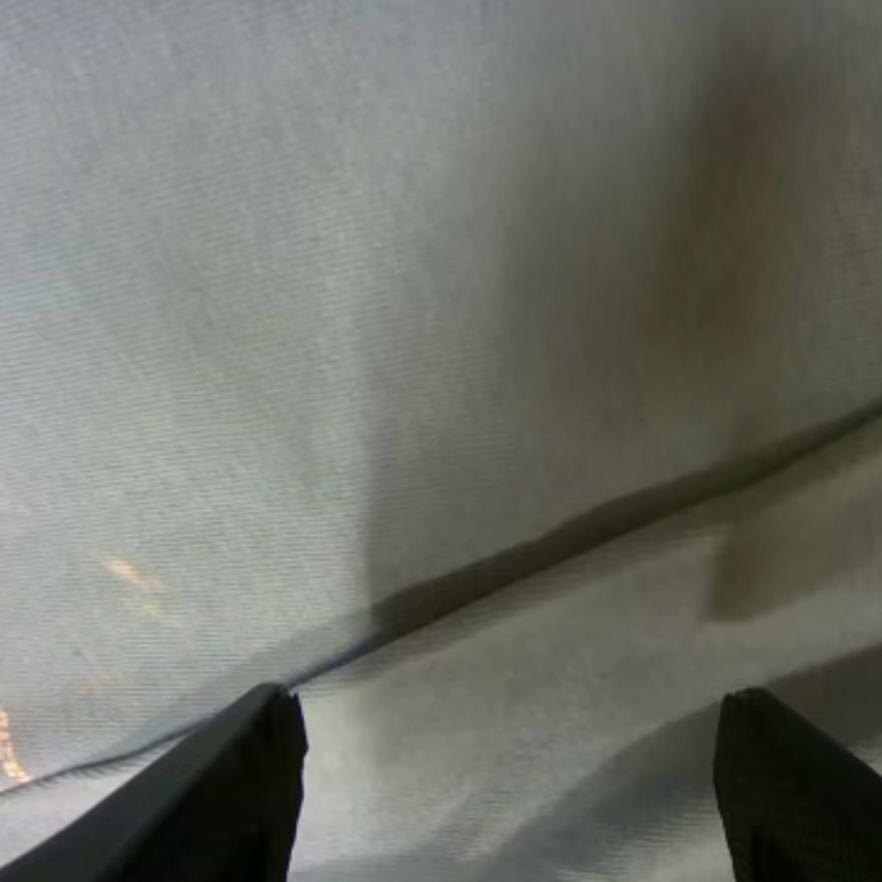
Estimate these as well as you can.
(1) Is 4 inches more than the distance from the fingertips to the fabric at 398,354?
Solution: yes
